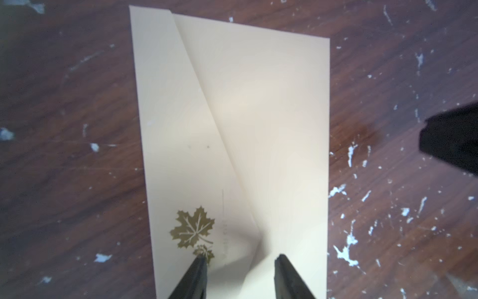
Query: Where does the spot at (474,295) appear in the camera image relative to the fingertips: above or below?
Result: below
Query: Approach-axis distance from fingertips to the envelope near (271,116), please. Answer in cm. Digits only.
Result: 3.5
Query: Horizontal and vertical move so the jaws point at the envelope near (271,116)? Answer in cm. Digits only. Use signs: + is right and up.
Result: [+1.9, +6.3]
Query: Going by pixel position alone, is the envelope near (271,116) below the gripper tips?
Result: no
